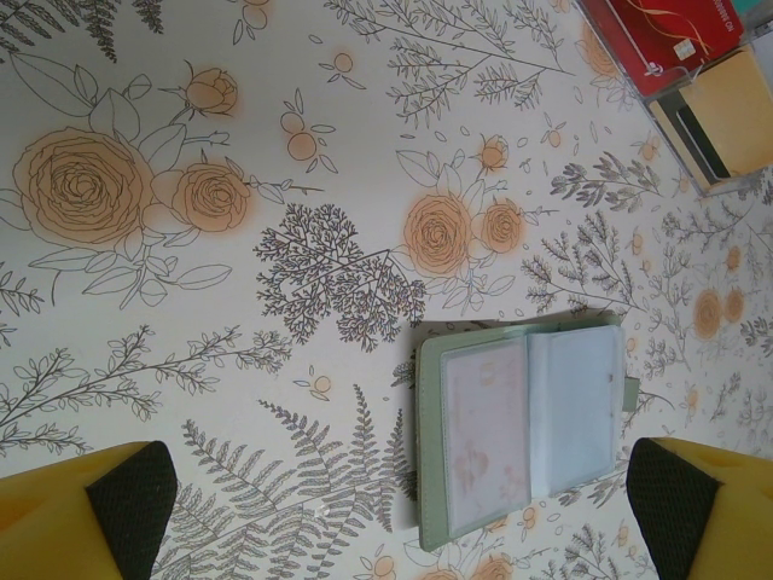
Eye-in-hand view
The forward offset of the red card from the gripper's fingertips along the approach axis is twenty-three centimetres.
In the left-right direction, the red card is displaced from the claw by sixteen centimetres right.
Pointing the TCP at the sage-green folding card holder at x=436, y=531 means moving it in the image down.
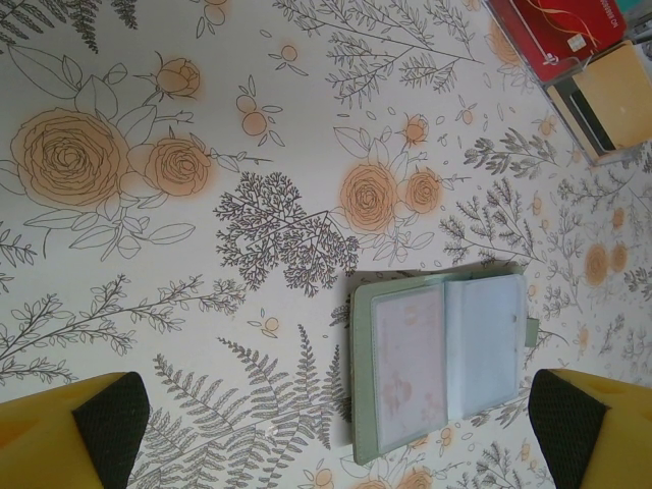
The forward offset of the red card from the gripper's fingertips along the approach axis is twenty-three centimetres.
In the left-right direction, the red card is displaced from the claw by sixteen centimetres right.
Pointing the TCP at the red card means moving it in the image up.
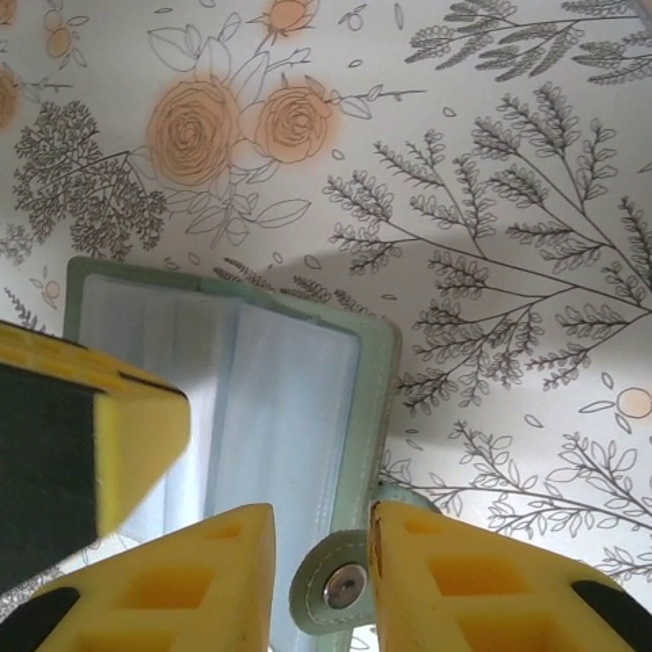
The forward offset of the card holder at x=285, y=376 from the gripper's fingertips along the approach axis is nine centimetres.
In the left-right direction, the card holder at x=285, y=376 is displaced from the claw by one centimetre left.
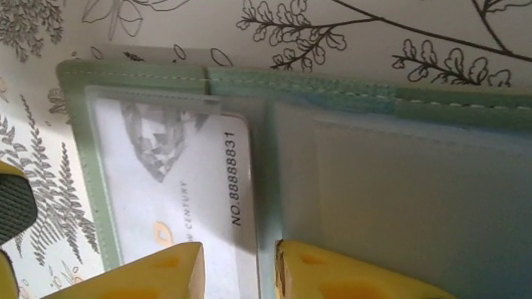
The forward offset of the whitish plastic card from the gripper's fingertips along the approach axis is two centimetres.
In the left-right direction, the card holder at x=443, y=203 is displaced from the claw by four centimetres right.
